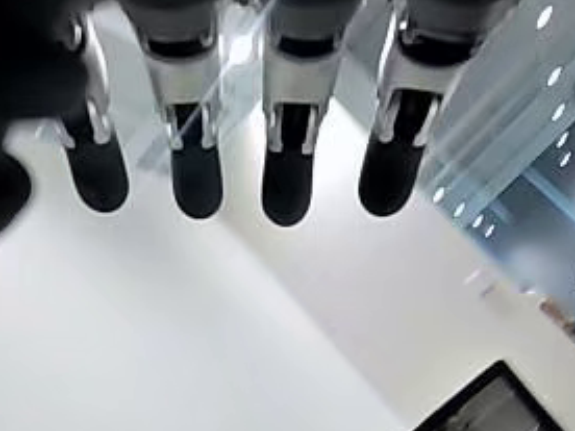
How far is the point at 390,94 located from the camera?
159 millimetres

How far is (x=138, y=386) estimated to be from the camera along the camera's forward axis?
3.976 ft

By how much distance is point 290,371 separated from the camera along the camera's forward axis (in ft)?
5.018

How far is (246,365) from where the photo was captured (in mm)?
1451

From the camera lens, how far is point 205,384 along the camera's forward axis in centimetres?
132.7

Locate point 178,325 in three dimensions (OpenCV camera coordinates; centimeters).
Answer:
(-24.0, 24.0, 140.9)

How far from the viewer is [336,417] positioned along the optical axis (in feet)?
4.935

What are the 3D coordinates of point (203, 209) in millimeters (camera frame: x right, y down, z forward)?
(-24, -2, 189)

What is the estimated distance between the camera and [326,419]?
147.6 centimetres

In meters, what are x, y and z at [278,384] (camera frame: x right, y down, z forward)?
(-0.020, 0.385, 1.467)

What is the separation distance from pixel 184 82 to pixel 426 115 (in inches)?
2.22

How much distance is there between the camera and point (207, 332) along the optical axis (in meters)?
1.457

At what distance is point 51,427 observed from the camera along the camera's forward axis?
1.036m
